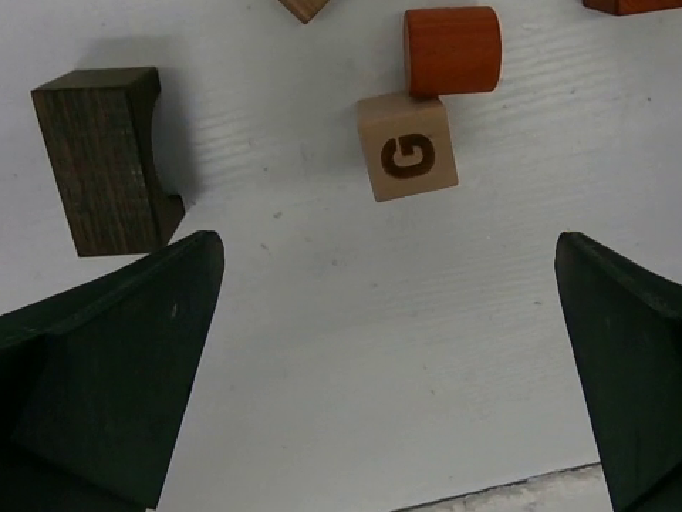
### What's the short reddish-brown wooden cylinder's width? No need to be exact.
3cm.

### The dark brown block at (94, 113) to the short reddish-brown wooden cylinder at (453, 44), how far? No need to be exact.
11cm.

